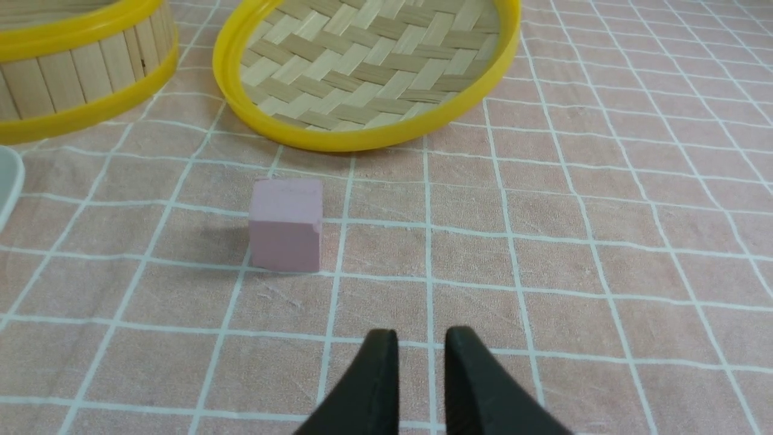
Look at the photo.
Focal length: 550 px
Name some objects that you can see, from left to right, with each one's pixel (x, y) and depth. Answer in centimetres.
1. white plate: [12, 169]; 28.3 cm
2. yellow bamboo basket: [66, 66]; 32.8 cm
3. pink cube: [285, 215]; 26.3 cm
4. yellow woven basket lid: [322, 75]; 41.1 cm

